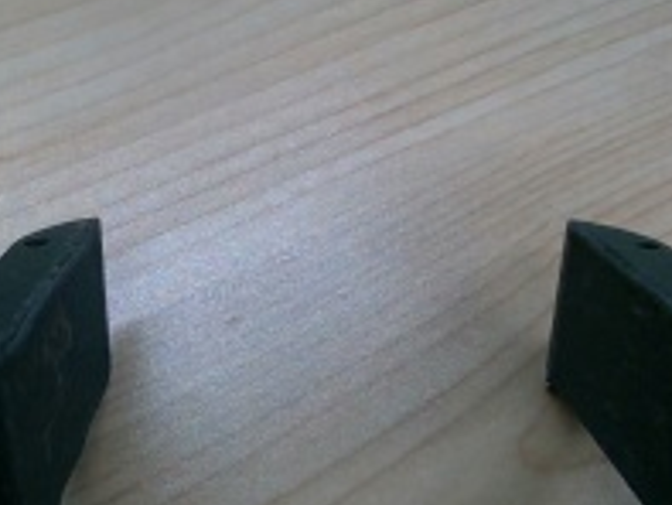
Input: Farther one, pixel 274,56 or pixel 322,271?
Output: pixel 274,56
Input: I'd like the distance from the camera to pixel 141,165. Round it.
Output: about 0.12 metres
Input: Tell me if pixel 472,315 is nearer to the camera than 0.2 metres. True or false?
Output: true
Input: i need the depth for pixel 138,312
Round it.
Output: about 0.11 metres
